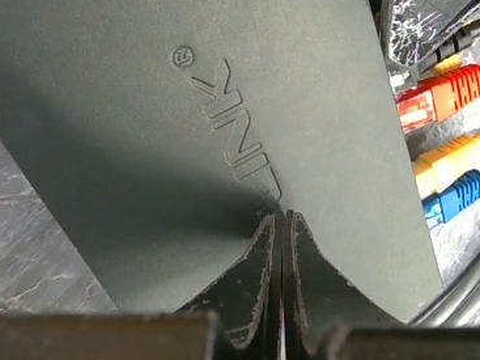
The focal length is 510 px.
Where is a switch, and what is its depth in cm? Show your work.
Pixel: (164, 81)
Edges: (40, 195), (384, 67)
Size in the image = √((384 - 40)² + (195 - 67)²) = 367 px
Real size ≈ 9.9 cm
Depth = focal length · real size / size in the image = 510 · 9.9 / 367 = 13.8 cm
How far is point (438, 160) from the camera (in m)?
0.184
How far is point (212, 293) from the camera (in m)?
0.089
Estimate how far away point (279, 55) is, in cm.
13.6
